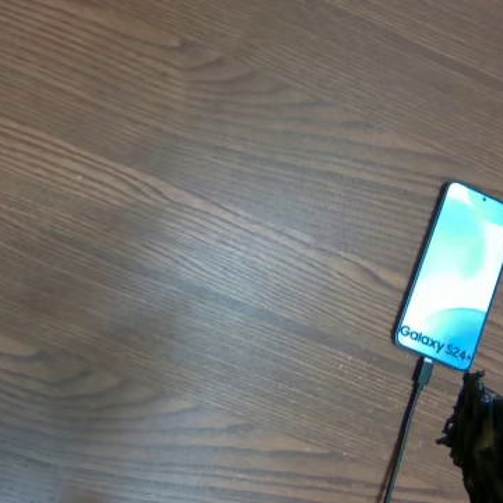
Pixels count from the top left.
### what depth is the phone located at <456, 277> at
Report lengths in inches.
15.7 in

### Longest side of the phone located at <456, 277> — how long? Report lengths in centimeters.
15.5 cm

